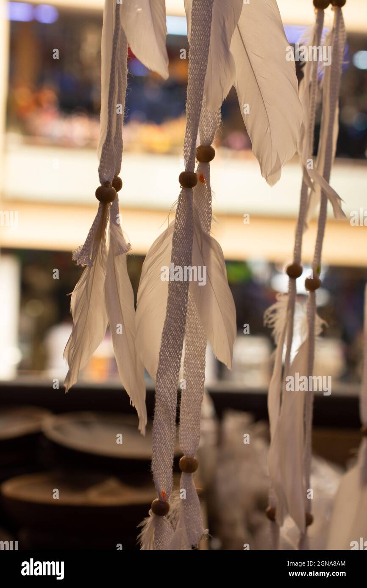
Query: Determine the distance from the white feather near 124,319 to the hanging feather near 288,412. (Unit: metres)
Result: 0.11 metres
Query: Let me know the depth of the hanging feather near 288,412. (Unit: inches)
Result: 20 inches
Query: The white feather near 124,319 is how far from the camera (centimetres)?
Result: 45 centimetres
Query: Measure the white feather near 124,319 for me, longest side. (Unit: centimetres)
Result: 11 centimetres
